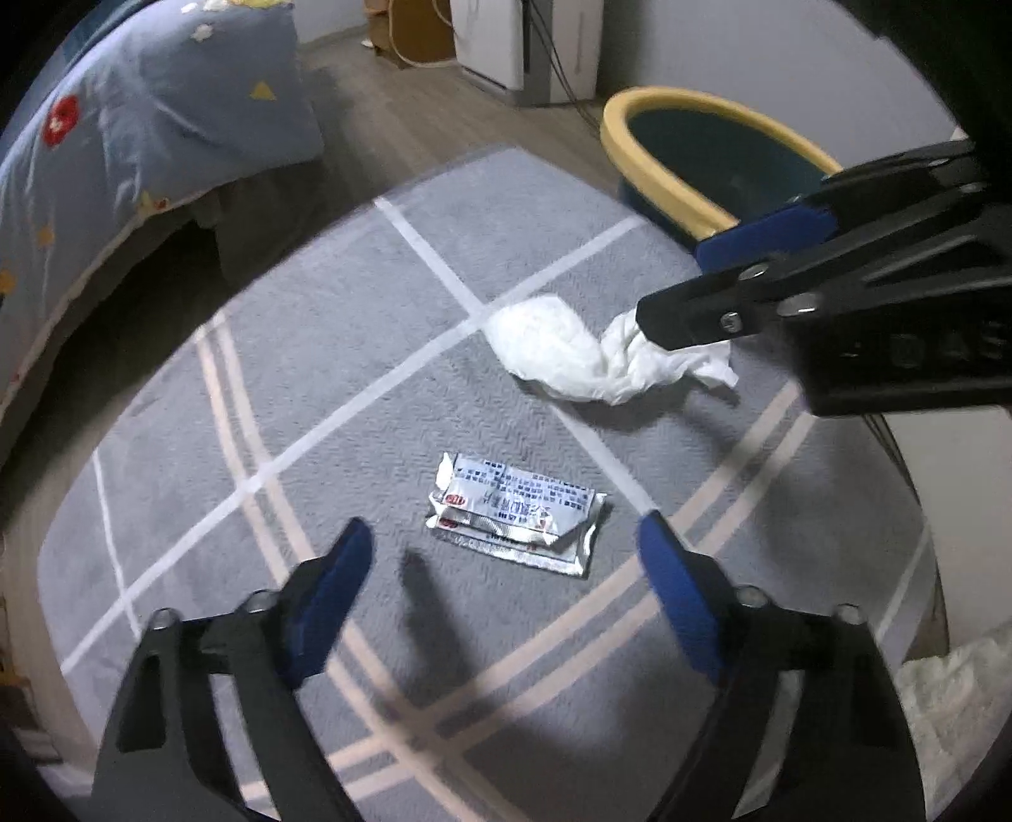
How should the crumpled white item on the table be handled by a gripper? It should be pinched gently and lifted slowly, as it appears soft and may tear.
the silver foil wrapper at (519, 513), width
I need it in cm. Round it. approximately 3 cm
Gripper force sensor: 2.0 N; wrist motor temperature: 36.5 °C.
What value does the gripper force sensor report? 2.0 N
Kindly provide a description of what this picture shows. The picture shows robotic gripper fingers with blue pads around a grey checked tabletop bearing silver packaging and a crumpled white item, with a yellow-rimmed tub and a patterned bedspread in the background.
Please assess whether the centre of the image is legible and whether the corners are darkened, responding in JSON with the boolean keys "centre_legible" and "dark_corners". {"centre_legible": true, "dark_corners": true}
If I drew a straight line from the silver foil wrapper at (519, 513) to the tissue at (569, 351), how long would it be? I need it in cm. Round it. approximately 6 cm
